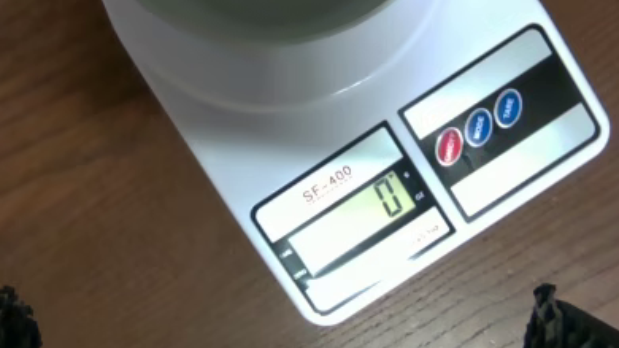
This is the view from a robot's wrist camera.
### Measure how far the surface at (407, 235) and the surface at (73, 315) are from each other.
About 15cm.

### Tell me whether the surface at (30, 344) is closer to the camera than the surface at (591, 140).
Yes.

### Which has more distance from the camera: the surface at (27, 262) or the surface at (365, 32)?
The surface at (27, 262).

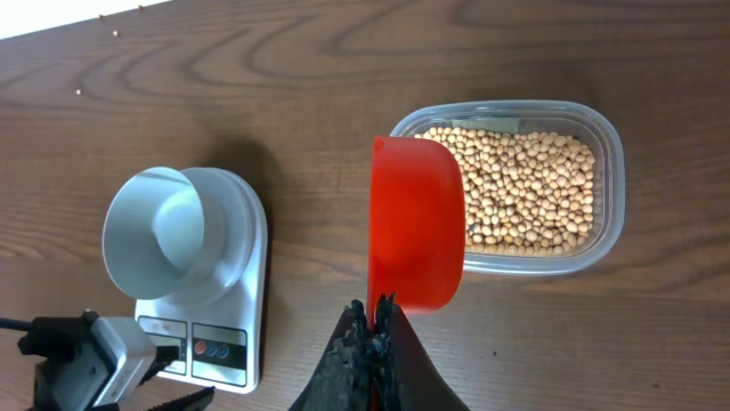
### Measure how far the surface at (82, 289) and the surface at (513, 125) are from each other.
About 53cm.

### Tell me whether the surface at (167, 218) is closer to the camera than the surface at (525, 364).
No.

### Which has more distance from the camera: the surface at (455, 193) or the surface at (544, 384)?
The surface at (544, 384).

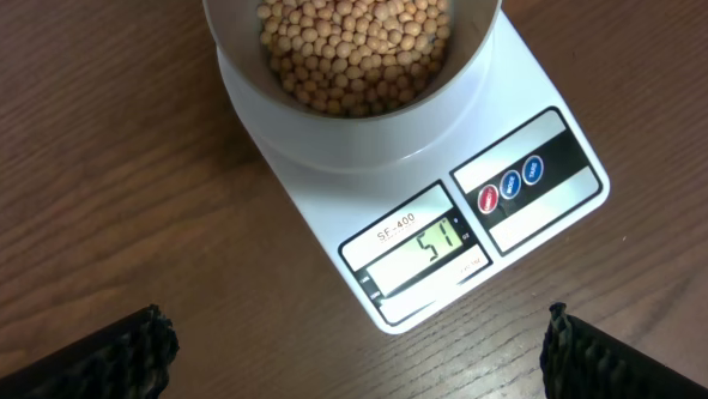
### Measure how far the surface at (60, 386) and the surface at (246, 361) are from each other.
About 18cm.

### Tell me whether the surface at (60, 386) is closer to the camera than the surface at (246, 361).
Yes.

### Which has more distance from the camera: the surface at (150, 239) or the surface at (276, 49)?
The surface at (150, 239).

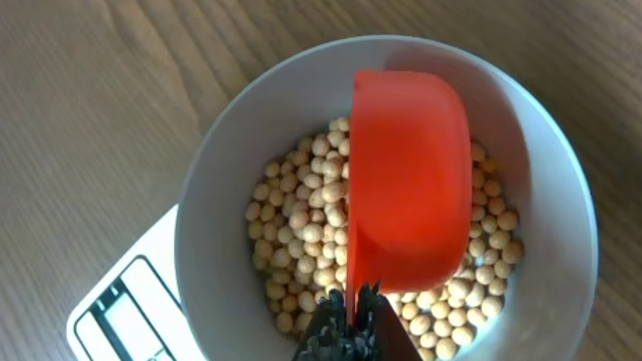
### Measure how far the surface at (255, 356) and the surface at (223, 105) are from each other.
About 14cm.

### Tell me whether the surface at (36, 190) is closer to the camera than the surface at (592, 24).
No.

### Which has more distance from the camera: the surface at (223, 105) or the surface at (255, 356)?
The surface at (223, 105).

